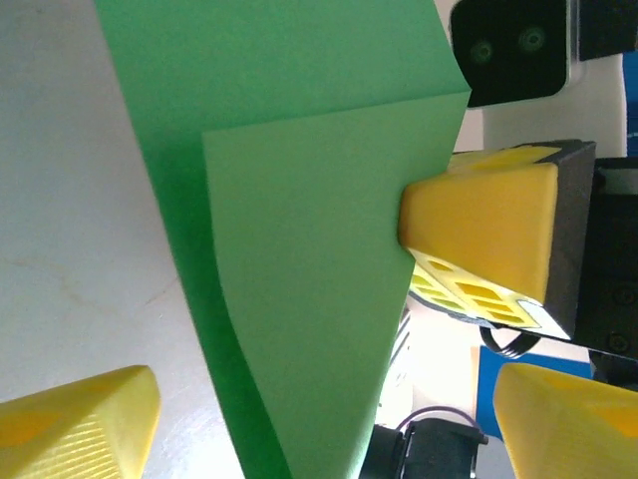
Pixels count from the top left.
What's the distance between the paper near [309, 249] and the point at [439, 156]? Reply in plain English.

Best guess: 46 millimetres.

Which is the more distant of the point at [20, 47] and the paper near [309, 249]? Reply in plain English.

The point at [20, 47] lies farther out.

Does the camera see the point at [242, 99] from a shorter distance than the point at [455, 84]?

yep

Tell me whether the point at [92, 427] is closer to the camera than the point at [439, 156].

yep

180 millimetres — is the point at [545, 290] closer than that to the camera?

yep

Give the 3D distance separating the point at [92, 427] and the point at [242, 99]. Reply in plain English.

It's about 64 millimetres.

